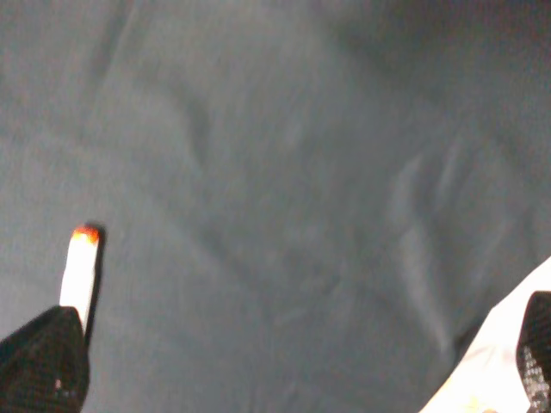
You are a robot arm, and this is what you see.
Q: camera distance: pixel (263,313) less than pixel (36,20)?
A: no
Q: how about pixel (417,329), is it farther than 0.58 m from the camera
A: no
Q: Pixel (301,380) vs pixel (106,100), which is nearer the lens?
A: pixel (106,100)
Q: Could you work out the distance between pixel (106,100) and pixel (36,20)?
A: approx. 0.050 m
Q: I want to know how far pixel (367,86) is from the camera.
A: approx. 0.267 m
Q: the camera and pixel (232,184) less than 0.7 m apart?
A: yes
